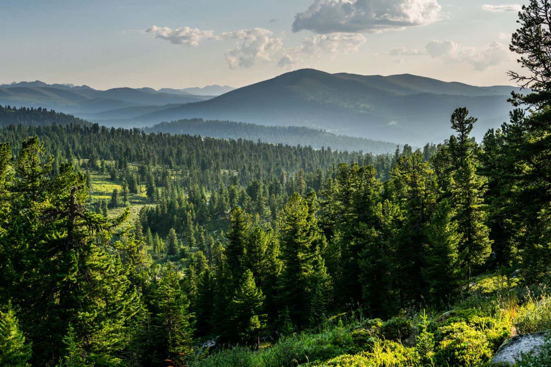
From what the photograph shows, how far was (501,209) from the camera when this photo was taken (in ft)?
61.0

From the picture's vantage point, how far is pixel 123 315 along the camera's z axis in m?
19.7

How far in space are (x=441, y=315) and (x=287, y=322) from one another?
68.0 feet

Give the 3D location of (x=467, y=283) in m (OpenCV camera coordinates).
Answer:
(14.43, 7.51, 23.45)

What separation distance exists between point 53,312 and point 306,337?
1426 centimetres

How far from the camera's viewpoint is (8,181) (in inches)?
915

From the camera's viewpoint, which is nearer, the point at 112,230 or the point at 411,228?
the point at 112,230

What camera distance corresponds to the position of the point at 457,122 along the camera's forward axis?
37.9 m

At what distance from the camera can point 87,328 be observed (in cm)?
1725

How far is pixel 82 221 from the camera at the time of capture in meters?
18.6

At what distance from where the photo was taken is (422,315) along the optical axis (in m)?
9.26

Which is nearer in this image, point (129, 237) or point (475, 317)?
point (475, 317)

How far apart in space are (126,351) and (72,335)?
12.7 m

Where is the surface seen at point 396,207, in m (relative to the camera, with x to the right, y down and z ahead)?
(11.72, 2.35, 30.17)

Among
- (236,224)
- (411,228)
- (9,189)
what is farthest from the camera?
(236,224)

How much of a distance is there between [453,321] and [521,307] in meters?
2.15

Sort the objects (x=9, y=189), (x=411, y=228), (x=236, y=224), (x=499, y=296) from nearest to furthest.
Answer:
(x=499, y=296)
(x=9, y=189)
(x=411, y=228)
(x=236, y=224)

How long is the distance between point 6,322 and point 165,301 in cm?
1105

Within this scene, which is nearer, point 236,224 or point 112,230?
point 112,230

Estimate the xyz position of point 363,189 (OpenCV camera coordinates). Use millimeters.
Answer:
(9239, 625, 32875)

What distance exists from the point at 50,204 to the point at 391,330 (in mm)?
19577

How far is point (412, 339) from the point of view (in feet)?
31.4

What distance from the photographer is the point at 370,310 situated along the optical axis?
83.9 feet
